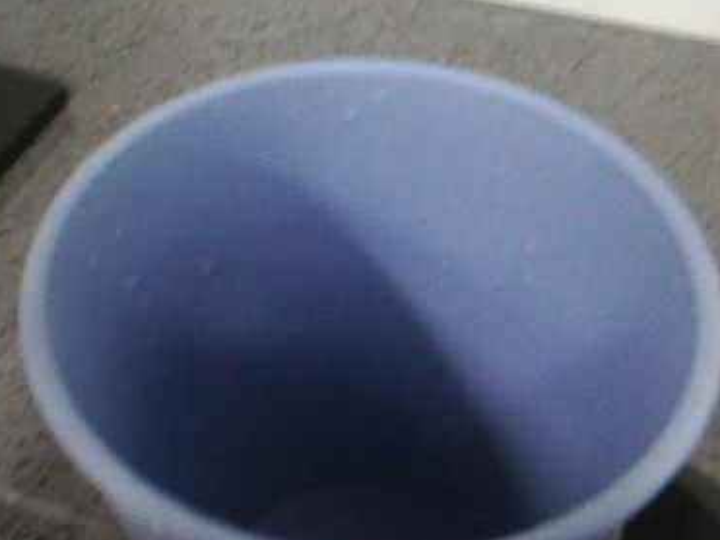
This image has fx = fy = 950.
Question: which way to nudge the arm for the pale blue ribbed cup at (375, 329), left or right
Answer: right

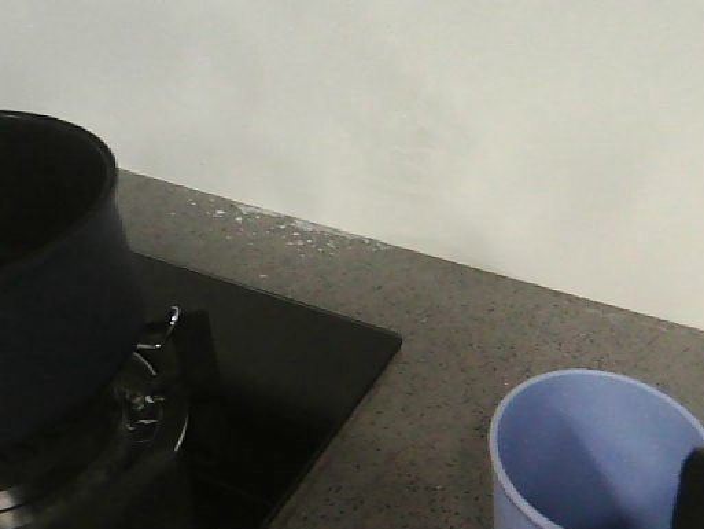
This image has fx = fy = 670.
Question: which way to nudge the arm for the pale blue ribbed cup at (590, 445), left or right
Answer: right

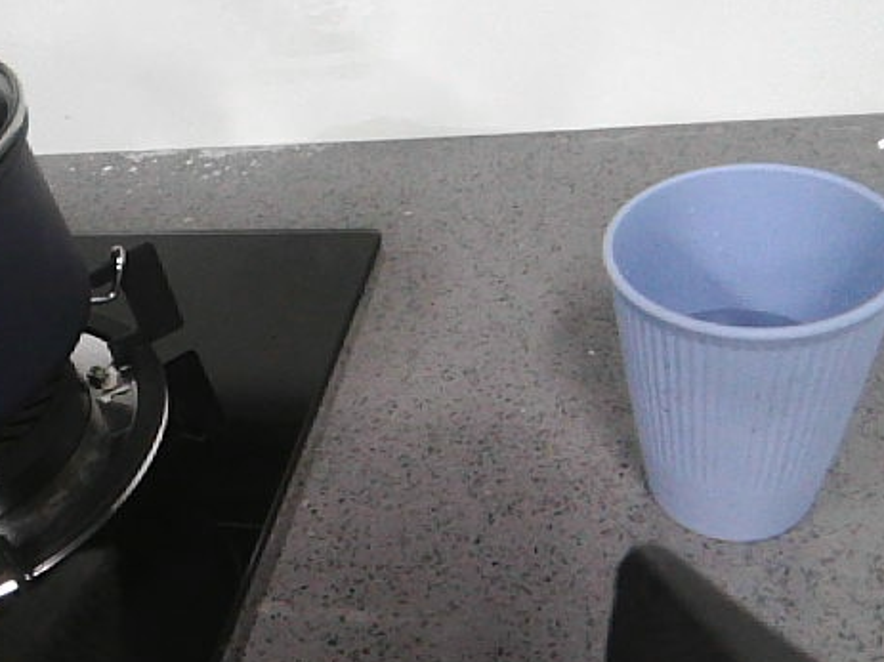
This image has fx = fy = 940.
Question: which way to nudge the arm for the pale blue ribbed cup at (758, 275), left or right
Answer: right

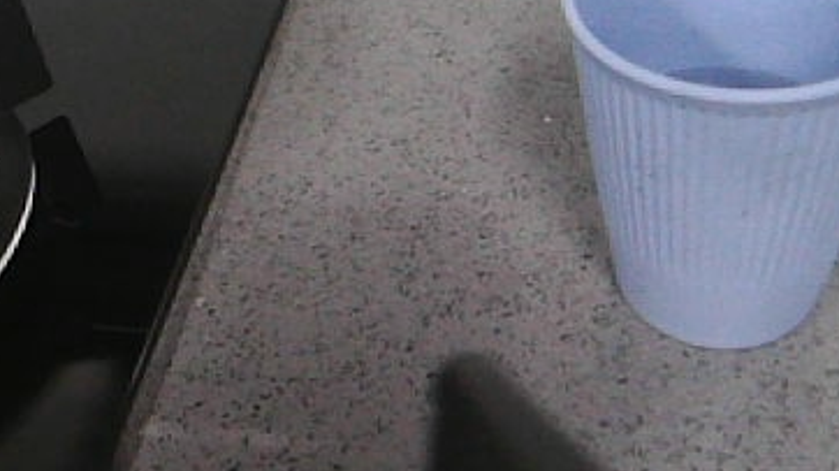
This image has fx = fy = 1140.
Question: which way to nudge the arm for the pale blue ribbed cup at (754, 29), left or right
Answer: right

